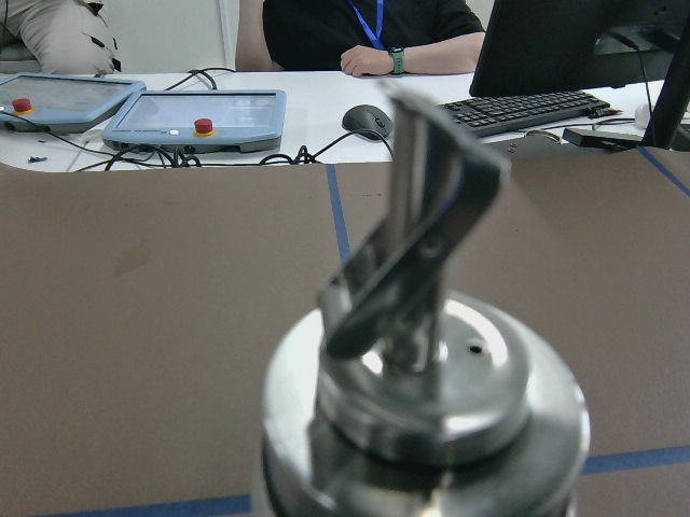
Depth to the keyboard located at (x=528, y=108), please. 0.994 m
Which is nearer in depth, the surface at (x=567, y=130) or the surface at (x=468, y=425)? the surface at (x=468, y=425)
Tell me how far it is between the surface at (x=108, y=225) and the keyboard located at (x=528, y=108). 0.828 m
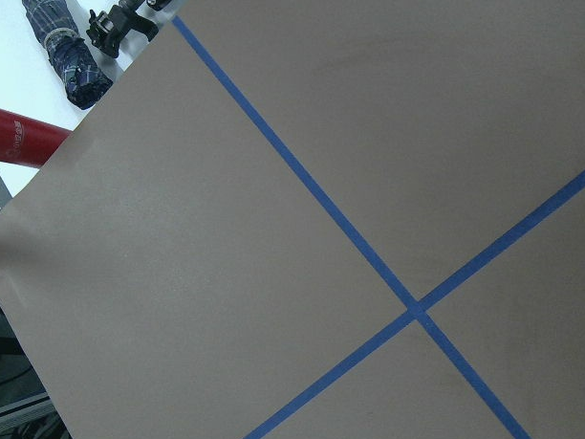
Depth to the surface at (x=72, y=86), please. 0.597 m
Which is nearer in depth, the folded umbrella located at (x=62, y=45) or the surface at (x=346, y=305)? the surface at (x=346, y=305)
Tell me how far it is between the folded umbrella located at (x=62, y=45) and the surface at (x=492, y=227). 0.601 m
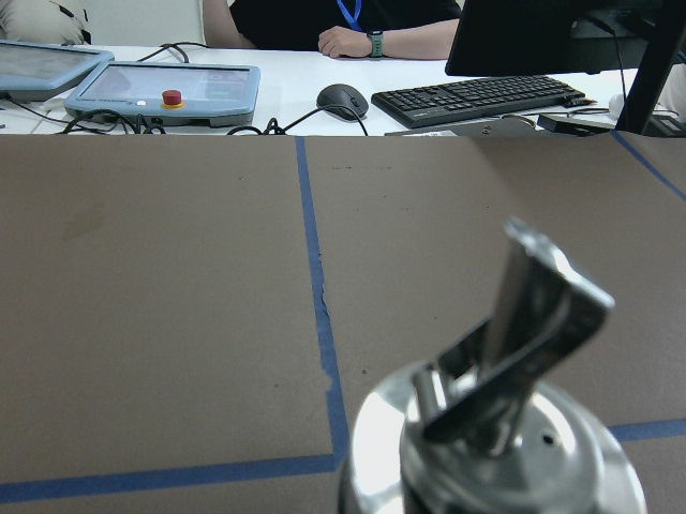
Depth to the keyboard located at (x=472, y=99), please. 0.952 m
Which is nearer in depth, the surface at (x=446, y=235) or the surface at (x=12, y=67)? the surface at (x=446, y=235)
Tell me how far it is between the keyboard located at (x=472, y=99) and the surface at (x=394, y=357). 0.758 m
